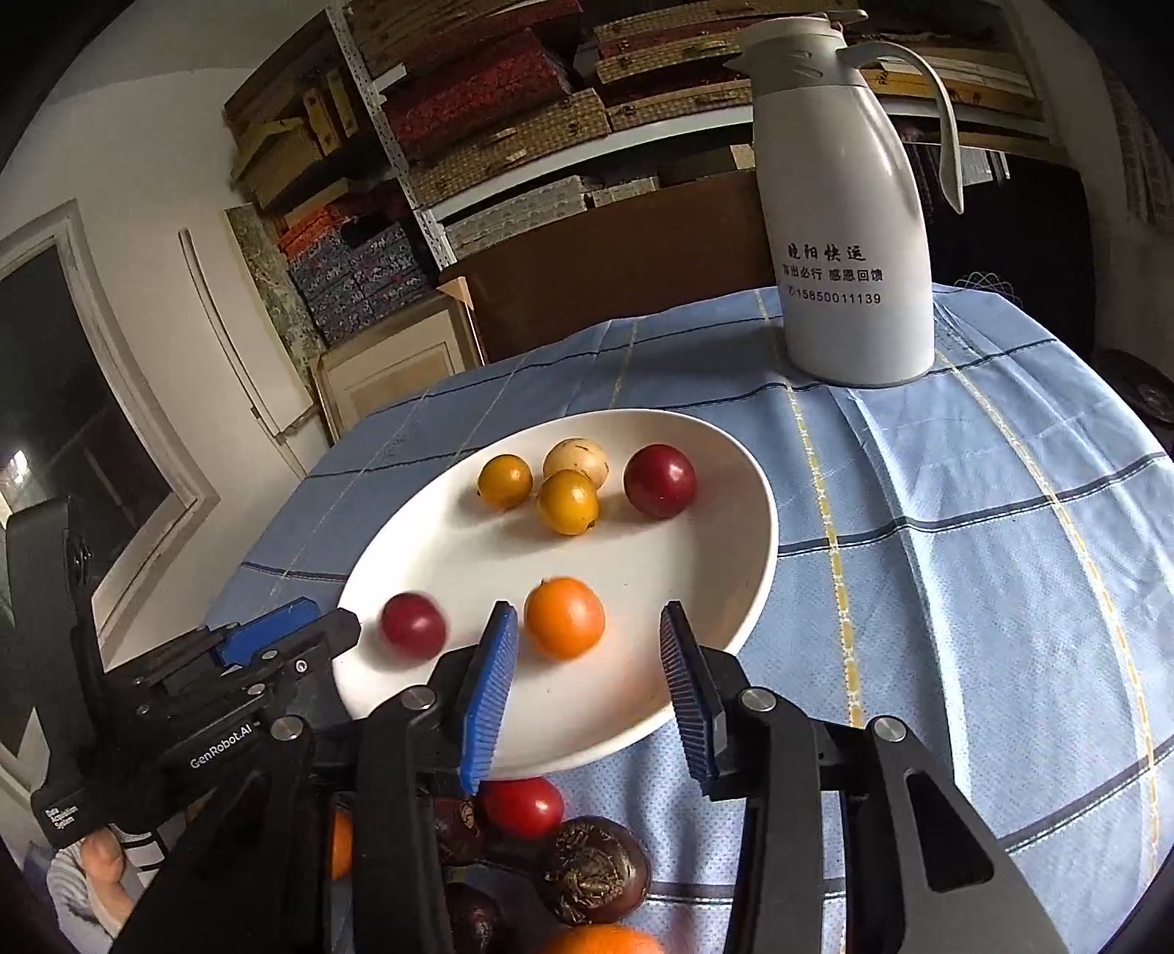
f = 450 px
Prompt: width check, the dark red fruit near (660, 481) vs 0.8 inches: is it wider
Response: Yes.

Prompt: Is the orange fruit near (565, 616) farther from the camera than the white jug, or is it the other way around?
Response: white jug

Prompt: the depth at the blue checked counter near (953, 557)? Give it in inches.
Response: 6.7

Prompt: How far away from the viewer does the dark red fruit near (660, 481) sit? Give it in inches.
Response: 9.4

